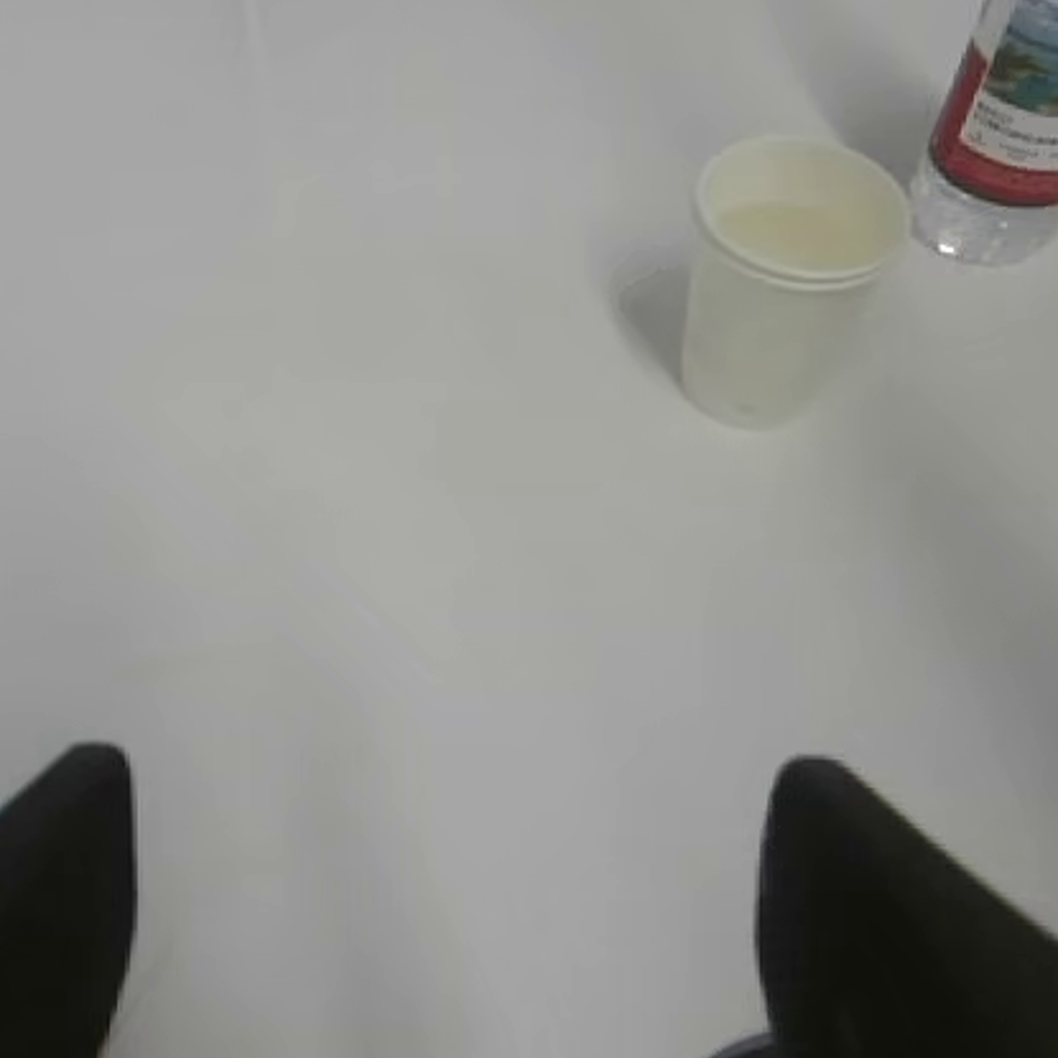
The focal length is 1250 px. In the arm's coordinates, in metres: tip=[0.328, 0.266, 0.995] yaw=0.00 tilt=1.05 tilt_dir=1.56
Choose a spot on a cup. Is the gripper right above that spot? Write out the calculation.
Cup: at (789, 274)
Spot straight below the gripper: below the image
Offset right in the image ≈ 0.111 m
Offset up in the image ≈ 0.252 m
Image right, in the arm's axes = (cos(yaw), sin(yaw)) = (cos(0.00), sin(0.00)) = (1.000, 0.000)
Image up, in the arm's axes = (-sin(yaw), cos(yaw)) = (0.000, 1.000)
Move = offset right × image right + offset up × image up = 0.111 × (1.000, 0.000) + 0.252 × (0.000, 1.000) = (0.111, 0.252) m
Goal = tip + move = (0.328, 0.266) + (0.111, 0.252) = (0.439, 0.518) m
Length of the move = √(0.111² + 0.252²) = 0.275 m
Lined up (within 0.02 m)? 0.275 ≥ 0.02, so no
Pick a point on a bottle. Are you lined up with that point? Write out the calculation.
Bottle: at (1046, 70)
Spot straight below the gripper: below the image
Offset right in the image ≈ 0.216 m
Offset up in the image ≈ 0.351 m
Image right, in the arm's axes = (cos(yaw), sin(yaw)) = (cos(0.00), sin(0.00)) = (1.000, 0.000)
Image up, in the arm's axes = (-sin(yaw), cos(yaw)) = (0.000, 1.000)
Move = offset right × image right + offset up × image up = 0.216 × (1.000, 0.000) + 0.351 × (0.000, 1.000) = (0.216, 0.351) m
Goal = tip + move = (0.328, 0.266) + (0.216, 0.351) = (0.544, 0.617) m
Length of the move = √(0.216² + 0.351²) = 0.412 m
Lined up (within 0.02 m)? 0.412 ≥ 0.02, so no
